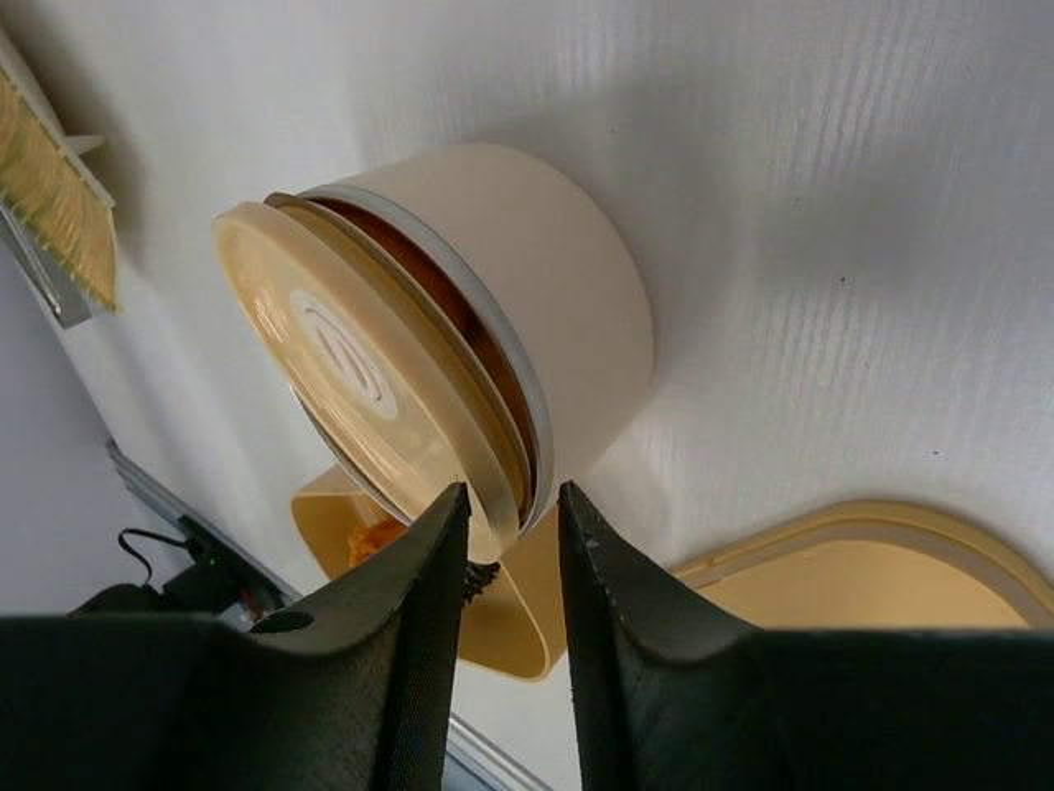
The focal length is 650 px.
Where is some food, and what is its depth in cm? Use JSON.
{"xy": [364, 539], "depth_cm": 36.3}
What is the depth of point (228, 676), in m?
0.034
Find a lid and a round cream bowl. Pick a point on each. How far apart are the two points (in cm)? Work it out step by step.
Lid: at (338, 369), depth ≈ 18.2 cm
Round cream bowl: at (532, 254), depth ≈ 15.7 cm
Offset across the image ≈ 6.1 cm
Depth offset = 18.2 - 15.7 = 2.5 cm
Distance = √(offset across the image² + depth offset²) = √(6.1² + 2.5²) = 6.6 cm
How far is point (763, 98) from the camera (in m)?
0.144
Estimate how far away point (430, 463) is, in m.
0.165
